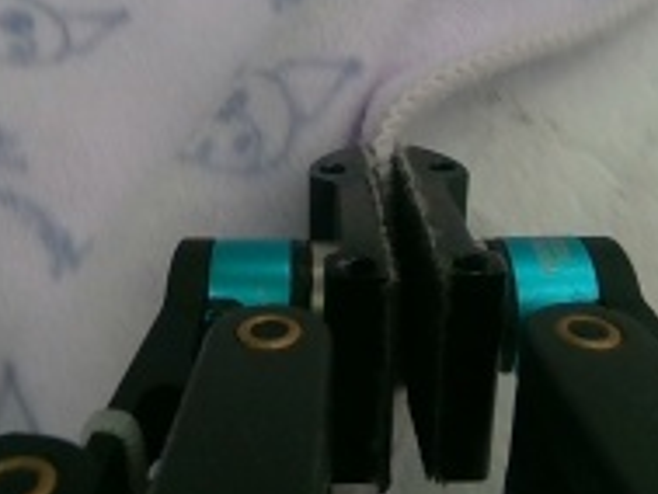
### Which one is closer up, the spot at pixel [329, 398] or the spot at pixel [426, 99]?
the spot at pixel [329, 398]

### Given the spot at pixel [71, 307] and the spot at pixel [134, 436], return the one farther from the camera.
the spot at pixel [71, 307]

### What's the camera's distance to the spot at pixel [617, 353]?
7 centimeters

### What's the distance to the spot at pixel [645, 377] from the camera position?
7 centimeters

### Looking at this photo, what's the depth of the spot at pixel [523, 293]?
8 centimeters

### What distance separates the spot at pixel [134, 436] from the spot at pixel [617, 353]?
4 centimeters

